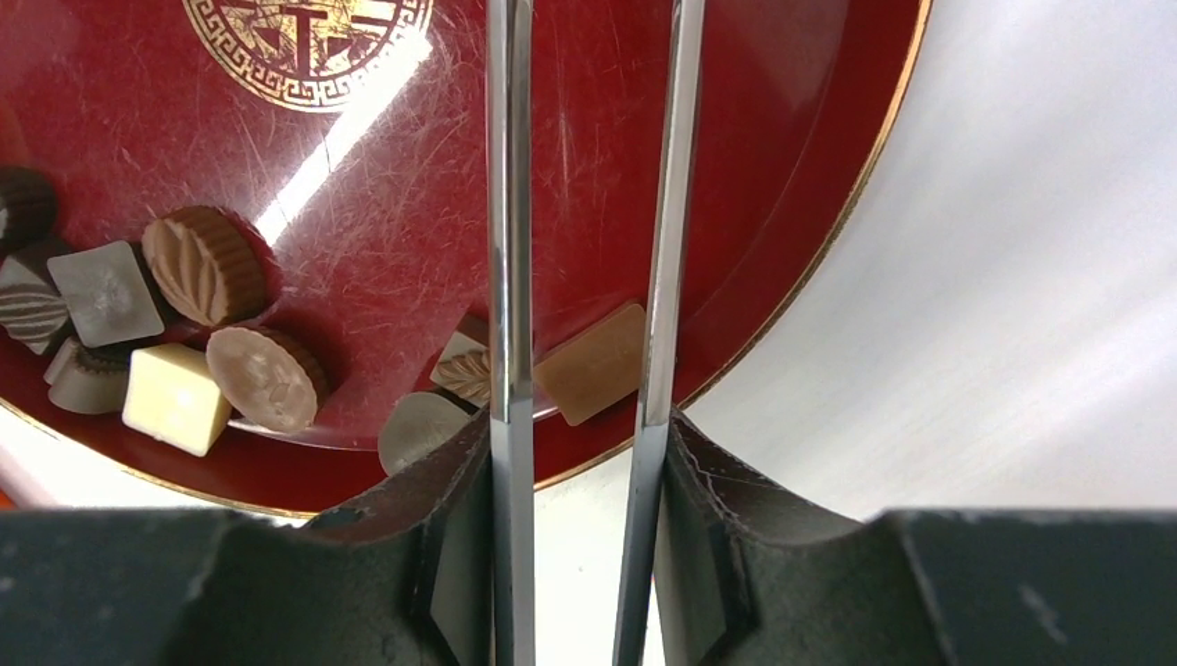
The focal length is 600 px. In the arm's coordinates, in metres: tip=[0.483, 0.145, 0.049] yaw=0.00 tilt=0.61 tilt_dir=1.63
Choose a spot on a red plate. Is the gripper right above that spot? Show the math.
Red plate: pixel (275, 110)
Spot straight below the gripper: (582, 377)
Error right in the picture ≈ -0.087 m
Error up in the picture ≈ 0.072 m
Picture right, in the arm's axes = (cos(yaw), sin(yaw)) = (cos(0.00), sin(0.00)) = (1.000, 0.000)
Picture up, in the arm's axes = (-sin(yaw), cos(yaw)) = (0.000, 1.000)
Move = error right · picture right + error up · picture up = -0.087 · (1.000, 0.000) + 0.072 · (0.000, 1.000) = (-0.087, 0.072) m
Target = tip + move = (0.483, 0.145) + (-0.087, 0.072) = (0.396, 0.217) m
Distance to move = √((-0.087)² + 0.072²) = 0.113 m
Lined up (within 0.02 m)? 0.113 ≥ 0.02, so no
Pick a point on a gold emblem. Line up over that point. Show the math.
Gold emblem: pixel (296, 49)
Spot straight below the gripper: (582, 377)
Error right in the picture ≈ -0.078 m
Error up in the picture ≈ 0.087 m
Picture right, in the arm's axes = (cos(yaw), sin(yaw)) = (cos(0.00), sin(0.00)) = (1.000, 0.000)
Picture up, in the arm's axes = (-sin(yaw), cos(yaw)) = (0.000, 1.000)
Move = error right · picture right + error up · picture up = -0.078 · (1.000, 0.000) + 0.087 · (0.000, 1.000) = (-0.078, 0.087) m
Target = tip + move = (0.483, 0.145) + (-0.078, 0.087) = (0.405, 0.232) m
Distance to move = √((-0.078)² + 0.087²) = 0.117 m
Lined up before the move (within 0.02 m)? 0.117 ≥ 0.02, so no
